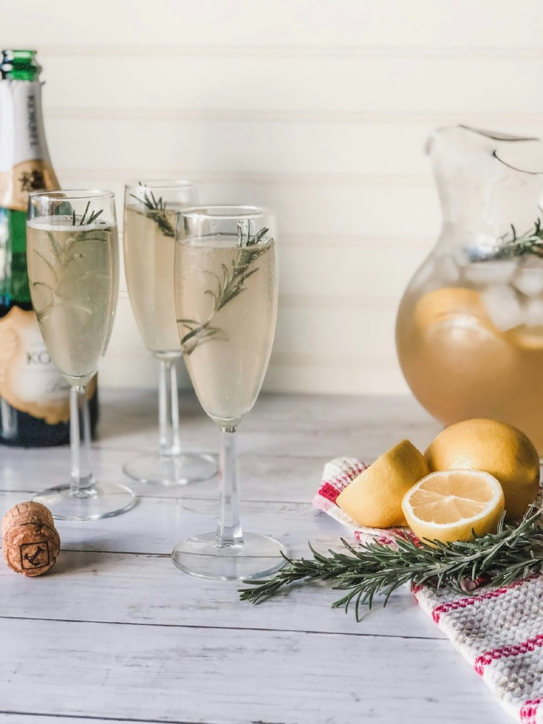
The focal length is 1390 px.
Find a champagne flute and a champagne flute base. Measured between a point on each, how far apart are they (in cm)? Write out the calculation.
Champagne flute: at (227, 363), depth ≈ 74.0 cm
Champagne flute base: at (229, 558), depth ≈ 78.3 cm
Difference in the image plane ≈ 10.9 cm
Depth difference = 78.3 − 74.0 = 4.3 cm
Straight-line distance = √(difference in the image plane² + depth difference²) = √(10.9² + 4.3²) = 11.7 cm
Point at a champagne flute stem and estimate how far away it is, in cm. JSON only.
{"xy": [228, 492], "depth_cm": 78.4}
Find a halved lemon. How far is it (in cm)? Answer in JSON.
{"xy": [454, 505], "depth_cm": 76.9}
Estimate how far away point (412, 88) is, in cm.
103.7
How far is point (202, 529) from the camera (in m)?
0.830
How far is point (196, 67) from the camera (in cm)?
104.9
